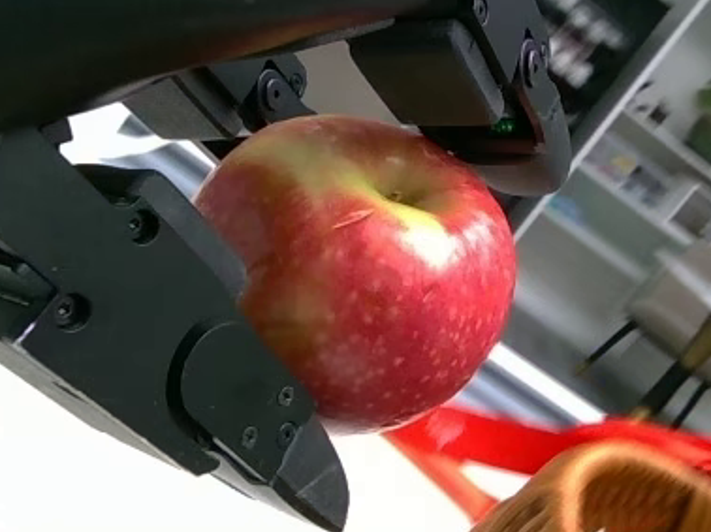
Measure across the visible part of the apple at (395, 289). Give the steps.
Actual size ≈ 6.8 cm
Edges: (269, 126), (466, 381)
Apparent size = √((466 - 269)² + (381 - 126)²) = 322 px
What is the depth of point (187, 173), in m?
0.479
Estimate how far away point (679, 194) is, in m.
3.748
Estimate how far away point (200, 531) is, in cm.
23.3
